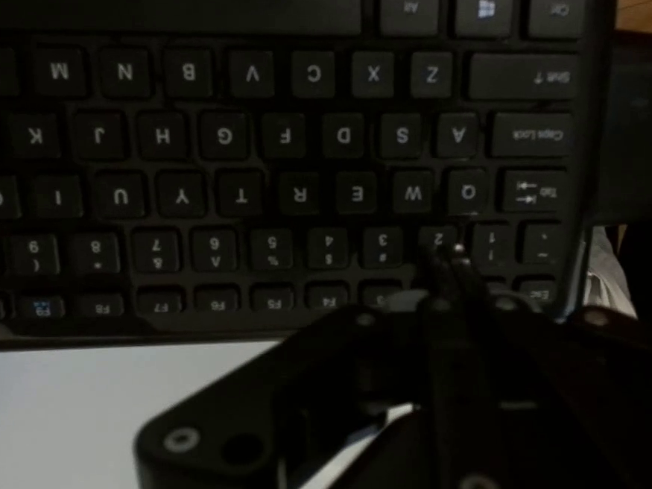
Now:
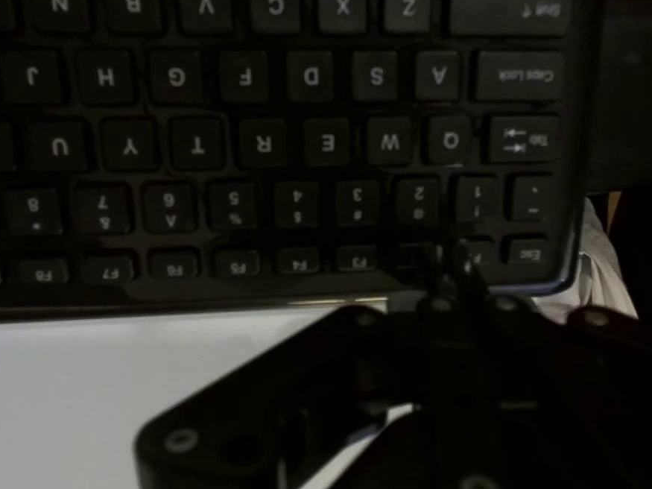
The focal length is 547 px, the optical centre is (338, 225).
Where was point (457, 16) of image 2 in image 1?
[475, 82]
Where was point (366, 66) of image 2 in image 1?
[393, 127]
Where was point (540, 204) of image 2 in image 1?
[549, 249]
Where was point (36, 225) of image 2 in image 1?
[97, 264]
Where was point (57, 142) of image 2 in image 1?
[118, 191]
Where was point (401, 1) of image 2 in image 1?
[425, 69]
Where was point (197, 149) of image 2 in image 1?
[241, 199]
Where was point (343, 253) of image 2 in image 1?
[369, 292]
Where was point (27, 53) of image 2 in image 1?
[95, 115]
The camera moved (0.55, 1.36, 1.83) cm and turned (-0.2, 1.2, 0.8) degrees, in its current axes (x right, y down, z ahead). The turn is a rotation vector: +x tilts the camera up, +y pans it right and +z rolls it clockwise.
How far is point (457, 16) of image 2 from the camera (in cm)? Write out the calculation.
In image 1: (475, 82)
Lens distortion: small
Without the rotation = (475, 82) rotated by (0.2, -1.2, -0.8) degrees = (461, 79)
Disparity in y = 79 - 16 = 63 px
Pixels from centre = 79 - 225 = -146 px
Depth = (focal length * move down - pixels from centre * move ahead) / disparity = (547 * 1.36 - (-146) * 1.83) / 63 = (743.92 - (-267.18)) / 63 = 1011.1 / 63 = 16.0 cm
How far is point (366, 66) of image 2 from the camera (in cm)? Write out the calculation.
In image 1: (393, 127)
Lens distortion: small
Without the rotation = (393, 127) rotated by (0.2, -1.2, -0.8) degrees = (380, 125)
Disparity in y = 125 - 66 = 59 px
Pixels from centre = 125 - 225 = -100 px
Depth = (focal length * move down - pixels from centre * move ahead) / disparity = (547 * 1.36 - (-100) * 1.83) / 59 = (743.92 - (-183)) / 59 = 926.92 / 59 = 15.7 cm
